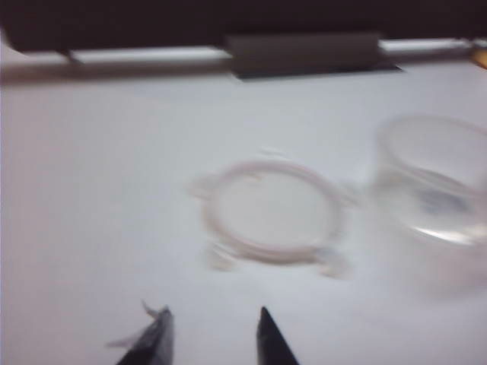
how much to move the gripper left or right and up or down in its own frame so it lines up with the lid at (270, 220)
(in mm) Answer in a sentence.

It's 29 mm to the right and 137 mm down in the gripper's frame.

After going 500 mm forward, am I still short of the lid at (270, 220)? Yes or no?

no

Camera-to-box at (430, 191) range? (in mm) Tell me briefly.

The camera is 430 mm from the box at (430, 191).

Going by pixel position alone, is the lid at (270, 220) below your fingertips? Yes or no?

No.

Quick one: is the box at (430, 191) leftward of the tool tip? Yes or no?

no

